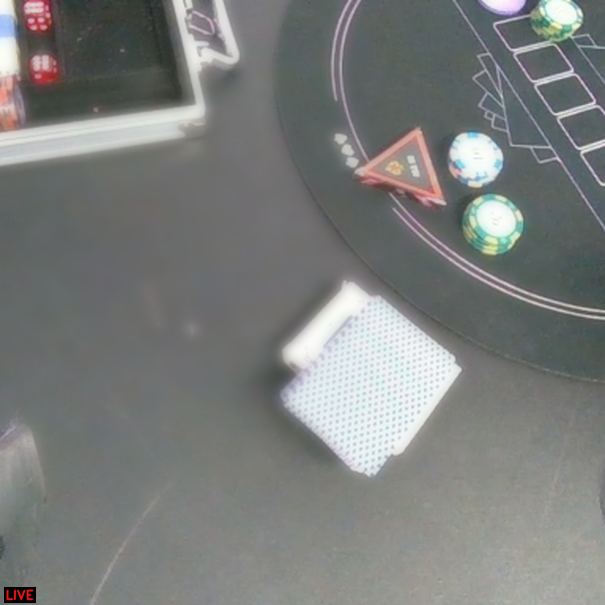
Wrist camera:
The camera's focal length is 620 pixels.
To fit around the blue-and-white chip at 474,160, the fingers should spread 1.7 in.
